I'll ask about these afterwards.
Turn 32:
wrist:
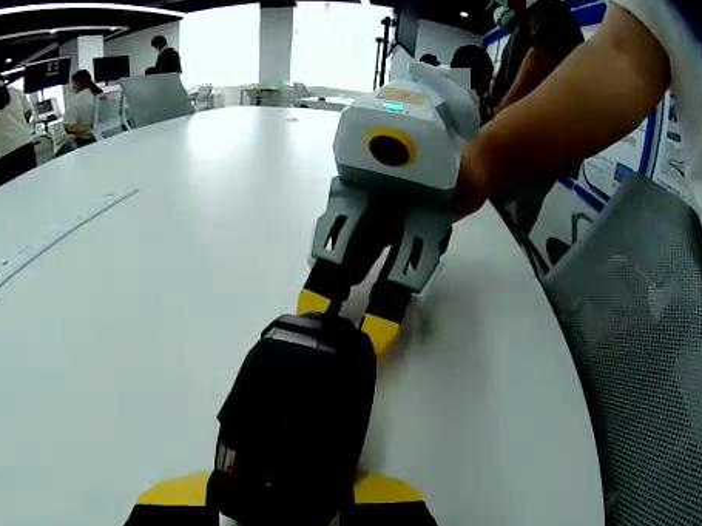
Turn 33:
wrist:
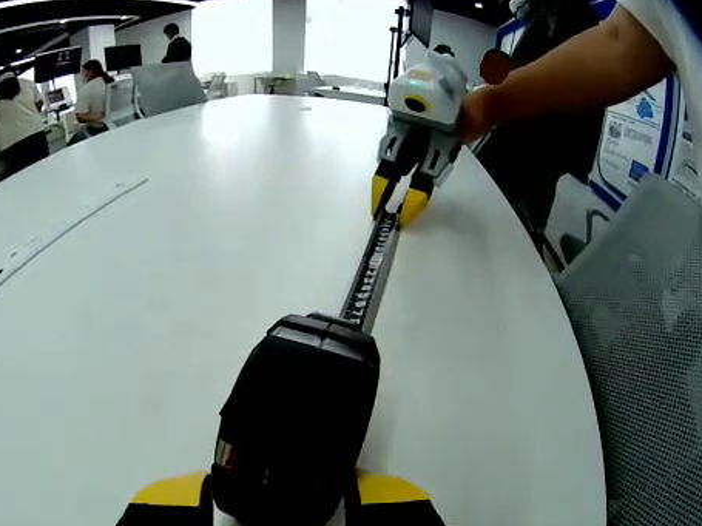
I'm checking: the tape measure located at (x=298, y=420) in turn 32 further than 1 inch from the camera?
yes
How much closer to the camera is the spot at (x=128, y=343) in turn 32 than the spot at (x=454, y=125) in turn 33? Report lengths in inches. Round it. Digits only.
6
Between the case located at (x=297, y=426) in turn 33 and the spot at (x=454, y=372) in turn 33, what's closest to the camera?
case located at (x=297, y=426) in turn 33
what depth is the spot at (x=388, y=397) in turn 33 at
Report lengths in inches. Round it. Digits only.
7
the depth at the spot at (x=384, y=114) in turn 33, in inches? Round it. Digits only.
49
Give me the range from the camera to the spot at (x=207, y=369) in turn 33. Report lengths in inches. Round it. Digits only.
7
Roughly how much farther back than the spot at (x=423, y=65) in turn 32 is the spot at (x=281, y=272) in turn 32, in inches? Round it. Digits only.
4
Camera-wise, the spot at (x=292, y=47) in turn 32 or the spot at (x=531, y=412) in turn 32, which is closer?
spot at (x=531, y=412) in turn 32
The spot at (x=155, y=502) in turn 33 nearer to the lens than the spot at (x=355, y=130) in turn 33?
yes
